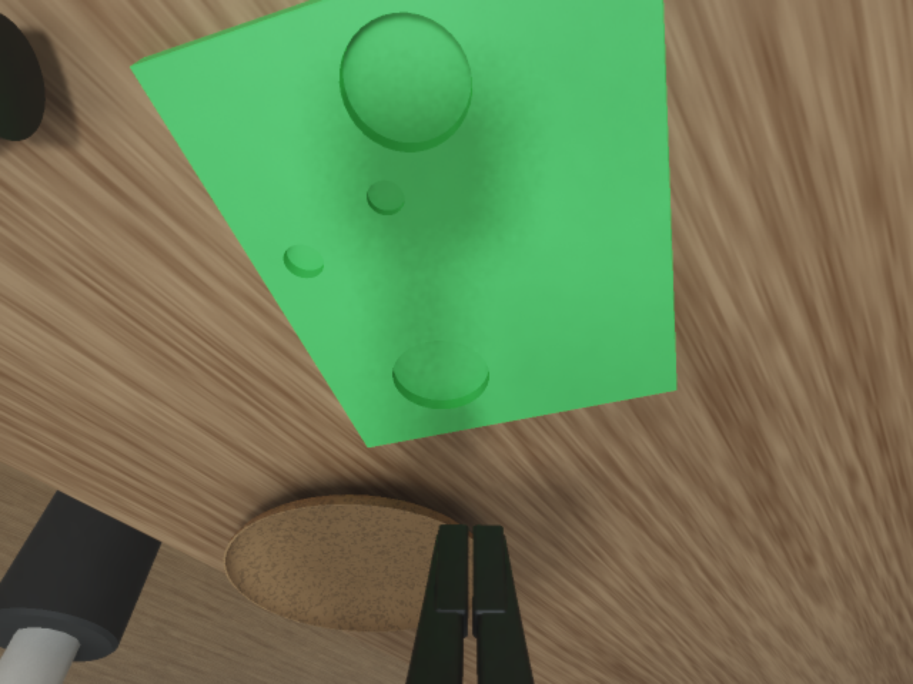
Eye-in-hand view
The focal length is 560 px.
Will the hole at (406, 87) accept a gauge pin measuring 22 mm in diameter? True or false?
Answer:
true
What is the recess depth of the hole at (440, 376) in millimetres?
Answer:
6 mm
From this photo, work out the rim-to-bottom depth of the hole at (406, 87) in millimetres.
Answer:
7 mm
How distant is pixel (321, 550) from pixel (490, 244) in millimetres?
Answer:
243 mm
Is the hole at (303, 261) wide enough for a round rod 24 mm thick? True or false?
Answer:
false
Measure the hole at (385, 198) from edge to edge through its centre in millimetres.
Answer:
12 mm
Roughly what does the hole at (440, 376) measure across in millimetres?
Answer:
41 mm
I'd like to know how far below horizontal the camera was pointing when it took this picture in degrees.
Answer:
49°
